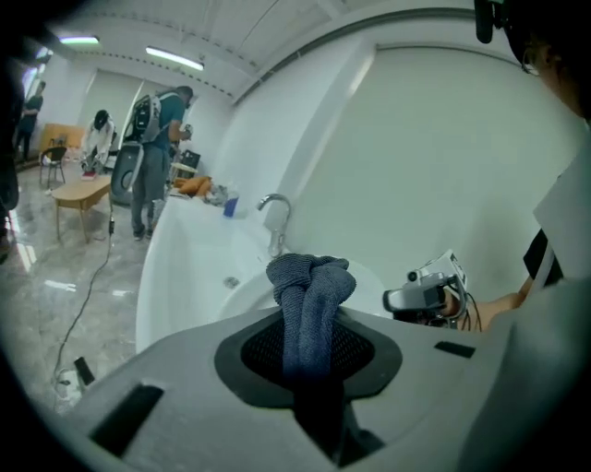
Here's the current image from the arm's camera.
Of the two, the surface at (240,263) and the cloth at (311,294), the one nearest the camera is the cloth at (311,294).
Of the two, the surface at (376,193) and the surface at (247,182), the one nearest the camera is the surface at (376,193).
Of the two, the surface at (362,115) and the surface at (290,290), the one nearest the camera is the surface at (290,290).
Of the two, the surface at (310,330) and the surface at (194,148), the one nearest the camera is the surface at (310,330).
The 3D distance between the cloth at (311,294) and the surface at (310,330) comes to 2.2 centimetres.
